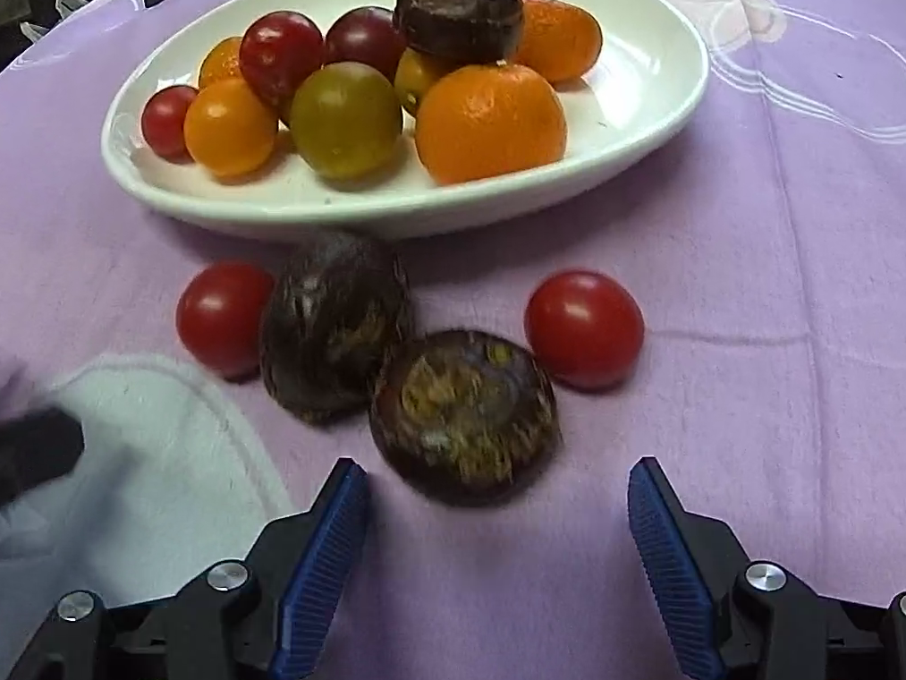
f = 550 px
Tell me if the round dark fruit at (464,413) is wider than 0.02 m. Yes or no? yes
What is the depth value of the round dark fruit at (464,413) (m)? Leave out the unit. 0.115
